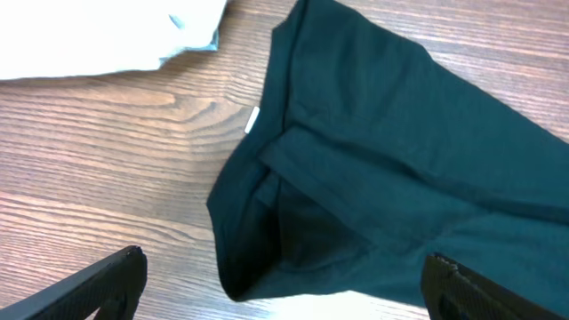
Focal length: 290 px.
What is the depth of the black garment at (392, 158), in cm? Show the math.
Actual size ≈ 24.9 cm
Endpoints: (386, 297), (399, 36)
Size in the image = sqrt((399 - 386)^2 + (297 - 36)^2) = 261 px
Distance from the camera = focal length * actual size / size in the image = 290 * 24.9 / 261 = 27.7 cm
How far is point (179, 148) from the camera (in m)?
0.28
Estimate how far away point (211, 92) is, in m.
0.28
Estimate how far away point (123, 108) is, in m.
0.28
